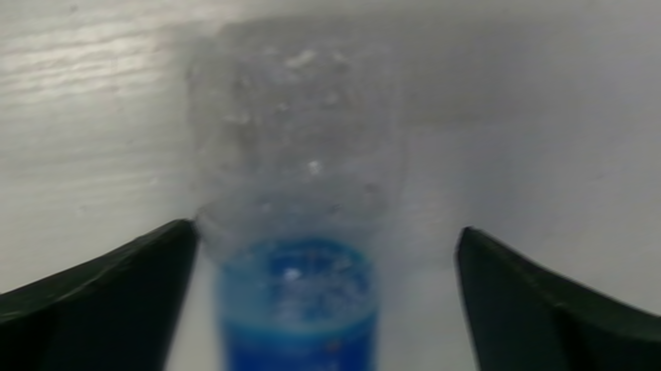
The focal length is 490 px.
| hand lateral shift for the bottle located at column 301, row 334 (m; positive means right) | -0.006 |
